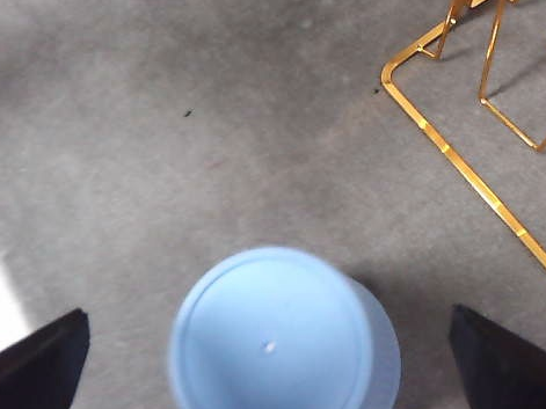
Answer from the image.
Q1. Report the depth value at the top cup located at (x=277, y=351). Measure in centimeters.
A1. about 18 cm

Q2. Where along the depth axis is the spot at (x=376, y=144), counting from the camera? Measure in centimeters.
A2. about 31 cm

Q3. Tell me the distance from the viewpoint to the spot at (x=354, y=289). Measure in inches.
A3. about 7 in

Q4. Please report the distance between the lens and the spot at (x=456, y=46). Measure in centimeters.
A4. about 33 cm

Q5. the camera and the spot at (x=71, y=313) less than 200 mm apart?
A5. yes

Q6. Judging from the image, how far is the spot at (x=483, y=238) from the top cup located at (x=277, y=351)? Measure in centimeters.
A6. about 16 cm

